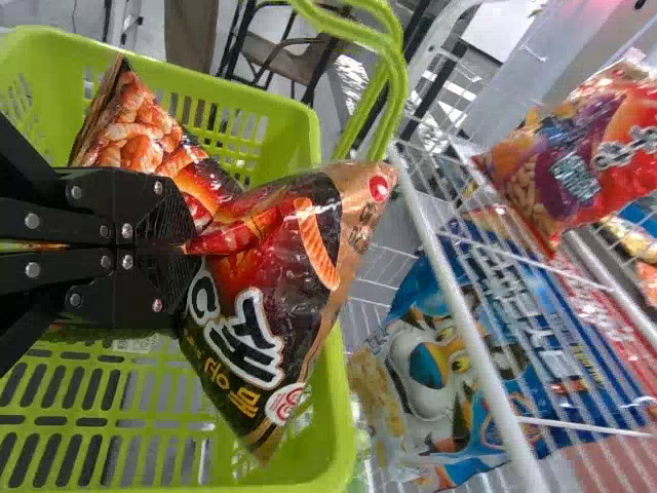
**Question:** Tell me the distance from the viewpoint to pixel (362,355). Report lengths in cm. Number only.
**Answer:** 53.3

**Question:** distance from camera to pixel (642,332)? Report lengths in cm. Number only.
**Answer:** 39.5

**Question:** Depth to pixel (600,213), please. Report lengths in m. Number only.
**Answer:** 0.412

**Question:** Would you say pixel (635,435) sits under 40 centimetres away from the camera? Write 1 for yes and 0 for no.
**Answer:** 1

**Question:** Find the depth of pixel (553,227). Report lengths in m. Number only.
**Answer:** 0.416

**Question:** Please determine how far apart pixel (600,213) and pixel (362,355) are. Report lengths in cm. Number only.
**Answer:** 31.9

